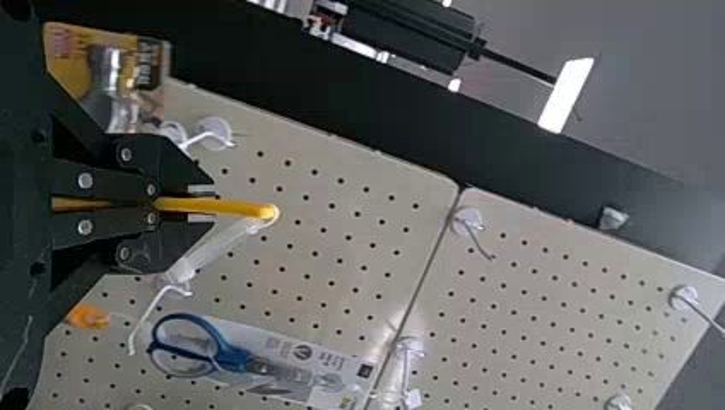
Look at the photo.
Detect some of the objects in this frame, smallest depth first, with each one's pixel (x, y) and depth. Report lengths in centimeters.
1. yellow blister package: [118, 79], 27.9 cm
2. blue handled scissors: [185, 345], 32.6 cm
3. orange plastic object: [88, 316], 33.4 cm
4. white pegboard hook: [214, 134], 36.2 cm
5. white pegboard: [358, 229], 40.9 cm
6. white pegboard hook: [465, 221], 41.4 cm
7. white pegboard: [565, 315], 46.4 cm
8. white pegboard hook: [681, 298], 46.7 cm

